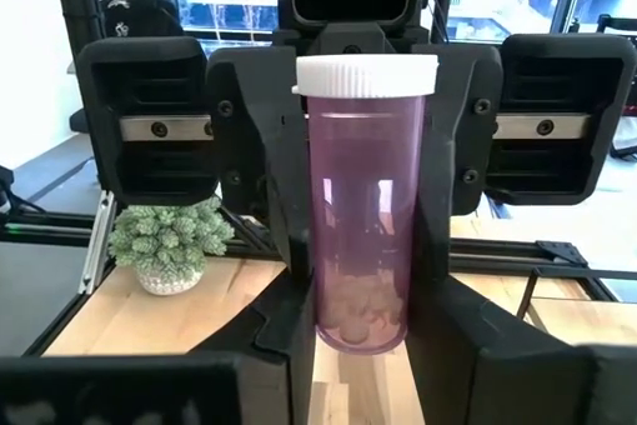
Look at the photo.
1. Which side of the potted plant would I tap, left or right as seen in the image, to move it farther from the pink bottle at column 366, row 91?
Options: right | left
right
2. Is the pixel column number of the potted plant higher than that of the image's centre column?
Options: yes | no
no
